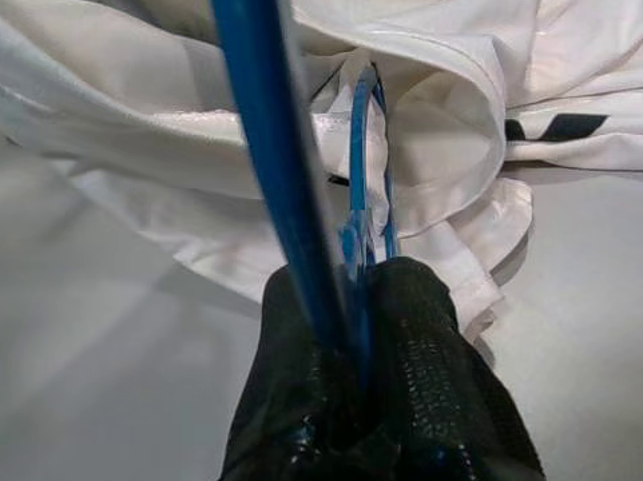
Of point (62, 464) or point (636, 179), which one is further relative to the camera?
point (636, 179)

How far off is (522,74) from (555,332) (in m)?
0.134

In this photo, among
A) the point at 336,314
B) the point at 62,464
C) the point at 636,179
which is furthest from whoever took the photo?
the point at 636,179

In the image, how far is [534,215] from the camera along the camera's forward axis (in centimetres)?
24.0

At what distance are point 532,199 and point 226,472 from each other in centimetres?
21.0

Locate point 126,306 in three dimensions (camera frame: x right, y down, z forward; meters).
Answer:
(-0.082, 0.028, 0.227)

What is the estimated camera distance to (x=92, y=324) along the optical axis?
0.728ft

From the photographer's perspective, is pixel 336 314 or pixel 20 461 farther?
pixel 20 461

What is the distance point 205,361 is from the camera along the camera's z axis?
8.03 inches

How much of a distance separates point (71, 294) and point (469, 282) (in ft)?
0.549

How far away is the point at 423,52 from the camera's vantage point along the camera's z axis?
0.201m

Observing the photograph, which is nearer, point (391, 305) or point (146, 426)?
point (391, 305)

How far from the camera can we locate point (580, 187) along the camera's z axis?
9.89 inches

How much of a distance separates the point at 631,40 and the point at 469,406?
0.299 metres

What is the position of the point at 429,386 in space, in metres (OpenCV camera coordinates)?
(0.012, 0.016, 0.061)

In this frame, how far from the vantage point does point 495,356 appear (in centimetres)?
19.2

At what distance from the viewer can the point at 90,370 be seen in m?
0.205

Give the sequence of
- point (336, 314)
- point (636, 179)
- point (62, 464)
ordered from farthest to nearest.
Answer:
point (636, 179), point (62, 464), point (336, 314)

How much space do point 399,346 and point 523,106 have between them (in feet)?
0.758

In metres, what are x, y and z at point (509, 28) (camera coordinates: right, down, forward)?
(0.094, -0.106, 0.270)

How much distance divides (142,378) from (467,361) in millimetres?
163

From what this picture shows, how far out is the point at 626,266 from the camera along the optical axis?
0.707 ft

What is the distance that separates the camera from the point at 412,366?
2.48 inches
